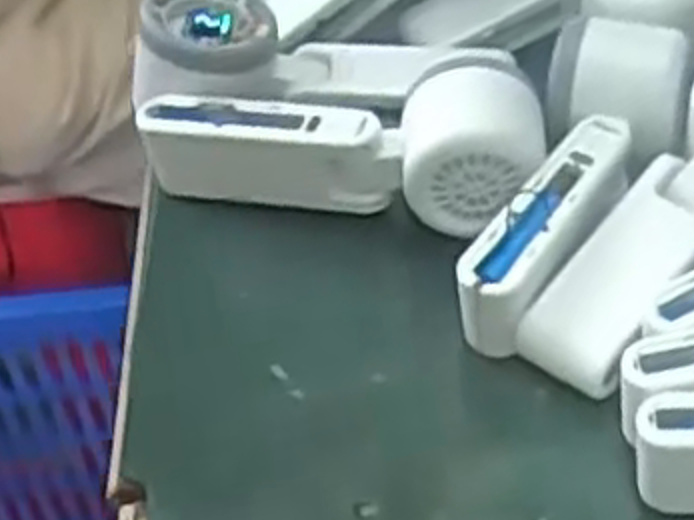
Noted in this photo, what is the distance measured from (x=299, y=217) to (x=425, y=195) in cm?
6.1

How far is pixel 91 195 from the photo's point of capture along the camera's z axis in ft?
3.257

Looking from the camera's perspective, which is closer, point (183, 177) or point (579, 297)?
point (579, 297)

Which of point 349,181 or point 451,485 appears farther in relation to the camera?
point 349,181

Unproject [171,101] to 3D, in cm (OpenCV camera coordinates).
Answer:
(-7.2, -6.6, 55.5)

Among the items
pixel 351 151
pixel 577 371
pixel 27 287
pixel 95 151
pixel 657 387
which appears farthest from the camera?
pixel 27 287

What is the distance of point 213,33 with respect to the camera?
57.0 centimetres

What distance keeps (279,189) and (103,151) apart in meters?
0.427

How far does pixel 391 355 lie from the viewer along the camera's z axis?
0.491 m

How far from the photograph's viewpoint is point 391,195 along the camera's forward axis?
1.769ft

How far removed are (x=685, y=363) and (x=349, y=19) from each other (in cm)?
25.4

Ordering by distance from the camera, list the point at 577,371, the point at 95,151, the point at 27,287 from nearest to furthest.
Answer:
the point at 577,371
the point at 95,151
the point at 27,287

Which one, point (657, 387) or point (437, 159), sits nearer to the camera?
point (657, 387)

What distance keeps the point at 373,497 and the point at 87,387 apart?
2.068 feet

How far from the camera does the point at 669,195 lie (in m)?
0.497

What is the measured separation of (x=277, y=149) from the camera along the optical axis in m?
0.534

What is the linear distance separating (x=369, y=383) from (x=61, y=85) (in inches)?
22.16

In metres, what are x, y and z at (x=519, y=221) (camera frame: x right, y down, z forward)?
(0.063, -0.014, 0.481)

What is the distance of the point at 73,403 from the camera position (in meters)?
1.066

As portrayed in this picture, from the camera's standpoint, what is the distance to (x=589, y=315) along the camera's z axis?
47.0 centimetres

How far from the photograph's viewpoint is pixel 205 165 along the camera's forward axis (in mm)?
553

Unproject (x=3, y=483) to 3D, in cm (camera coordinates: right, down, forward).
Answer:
(-28.9, 18.9, 116.8)

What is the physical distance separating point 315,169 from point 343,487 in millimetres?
138
